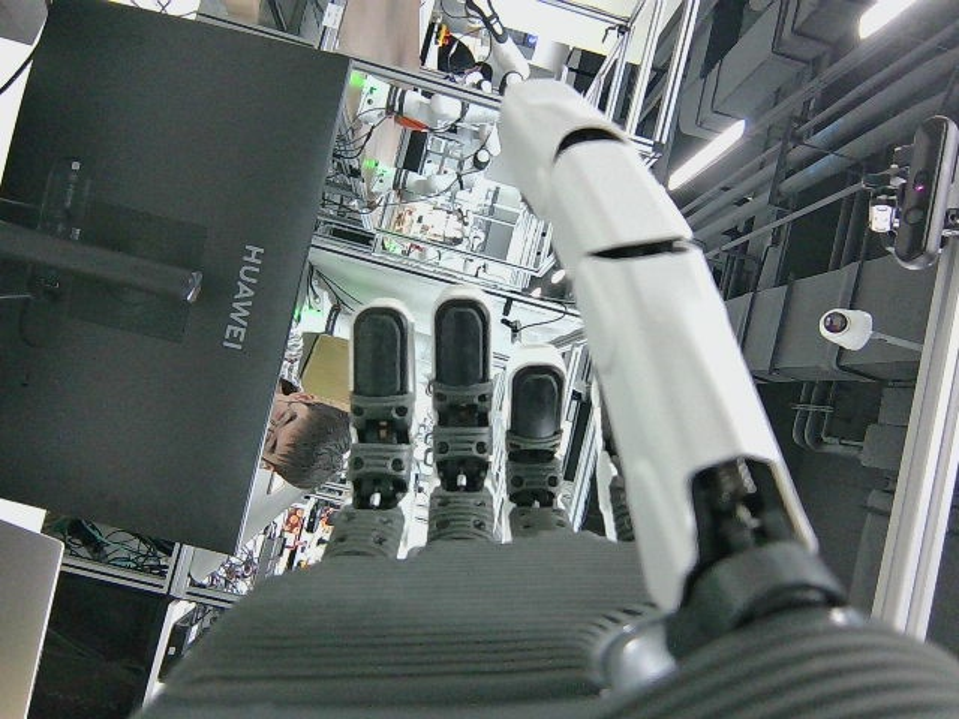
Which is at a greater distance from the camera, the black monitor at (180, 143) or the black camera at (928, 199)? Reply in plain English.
the black monitor
